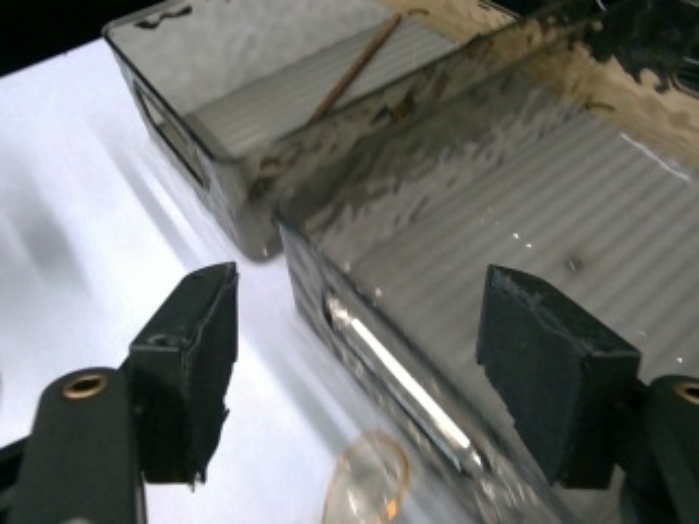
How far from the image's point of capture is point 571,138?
0.315 meters

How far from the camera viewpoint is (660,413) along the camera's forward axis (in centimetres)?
6.4

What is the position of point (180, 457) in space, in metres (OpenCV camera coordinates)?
(-0.026, 0.030, 0.070)

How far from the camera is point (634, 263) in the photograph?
257mm

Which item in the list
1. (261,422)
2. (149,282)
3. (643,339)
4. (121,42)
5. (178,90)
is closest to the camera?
(261,422)

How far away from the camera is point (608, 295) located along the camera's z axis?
0.246m

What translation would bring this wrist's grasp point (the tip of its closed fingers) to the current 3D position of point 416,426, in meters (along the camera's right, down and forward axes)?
(0.025, 0.056, 0.070)

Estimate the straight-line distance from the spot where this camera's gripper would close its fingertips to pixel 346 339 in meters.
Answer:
0.088

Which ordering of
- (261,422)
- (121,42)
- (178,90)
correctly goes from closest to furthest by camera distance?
(261,422) < (121,42) < (178,90)

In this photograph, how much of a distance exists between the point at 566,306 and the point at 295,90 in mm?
308

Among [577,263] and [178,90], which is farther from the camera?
[178,90]

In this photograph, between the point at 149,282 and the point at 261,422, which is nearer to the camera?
the point at 261,422

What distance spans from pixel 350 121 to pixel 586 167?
0.160 meters

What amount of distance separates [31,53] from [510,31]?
452mm

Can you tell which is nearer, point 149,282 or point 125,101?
point 149,282

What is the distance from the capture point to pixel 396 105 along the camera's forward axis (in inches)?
9.48

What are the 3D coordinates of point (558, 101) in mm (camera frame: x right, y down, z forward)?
(126, -98, 299)

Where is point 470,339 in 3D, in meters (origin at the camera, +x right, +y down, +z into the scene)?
(0.058, 0.037, 0.233)

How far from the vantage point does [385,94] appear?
0.759ft

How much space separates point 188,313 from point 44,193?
0.287 meters

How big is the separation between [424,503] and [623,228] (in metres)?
0.184

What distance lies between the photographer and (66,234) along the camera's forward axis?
10.90 inches

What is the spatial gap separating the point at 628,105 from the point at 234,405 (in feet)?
0.997

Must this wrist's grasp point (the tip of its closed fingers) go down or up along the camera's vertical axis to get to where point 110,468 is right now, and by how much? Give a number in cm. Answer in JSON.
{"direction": "down", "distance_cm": 1.6}

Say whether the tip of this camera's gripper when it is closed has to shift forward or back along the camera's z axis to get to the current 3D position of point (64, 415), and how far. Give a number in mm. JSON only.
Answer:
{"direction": "back", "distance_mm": 55}

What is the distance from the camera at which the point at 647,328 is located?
235 mm

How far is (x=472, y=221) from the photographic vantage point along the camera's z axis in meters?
0.275
